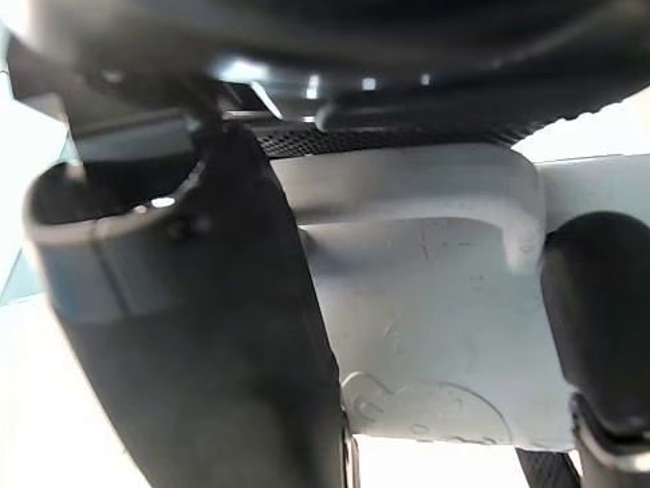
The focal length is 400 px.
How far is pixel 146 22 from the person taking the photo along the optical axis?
0.160 feet

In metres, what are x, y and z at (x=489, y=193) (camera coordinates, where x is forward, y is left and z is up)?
(0.068, -0.029, 0.009)

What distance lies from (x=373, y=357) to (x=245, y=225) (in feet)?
0.167

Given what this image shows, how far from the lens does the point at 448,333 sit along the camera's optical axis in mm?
88

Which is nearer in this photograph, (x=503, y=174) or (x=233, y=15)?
(x=233, y=15)

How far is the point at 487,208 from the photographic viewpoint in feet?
0.227

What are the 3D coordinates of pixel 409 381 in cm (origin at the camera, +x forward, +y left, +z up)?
(9.1, -2.0, -3.2)

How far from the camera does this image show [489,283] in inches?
3.31

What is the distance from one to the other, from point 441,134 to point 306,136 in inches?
0.95

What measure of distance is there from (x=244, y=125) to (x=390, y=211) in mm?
29

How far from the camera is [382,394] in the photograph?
9.3 centimetres

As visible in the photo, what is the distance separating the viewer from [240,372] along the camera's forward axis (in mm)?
58

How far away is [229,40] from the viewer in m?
0.049

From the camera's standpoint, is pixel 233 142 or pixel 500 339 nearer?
pixel 233 142

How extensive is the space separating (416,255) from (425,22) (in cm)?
5.1

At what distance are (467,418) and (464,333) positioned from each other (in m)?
0.022

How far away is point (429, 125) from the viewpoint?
2.49 inches

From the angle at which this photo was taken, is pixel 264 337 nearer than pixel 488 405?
Yes

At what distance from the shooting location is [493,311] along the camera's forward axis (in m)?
0.084

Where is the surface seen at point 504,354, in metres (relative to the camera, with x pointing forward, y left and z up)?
(0.085, -0.040, -0.025)
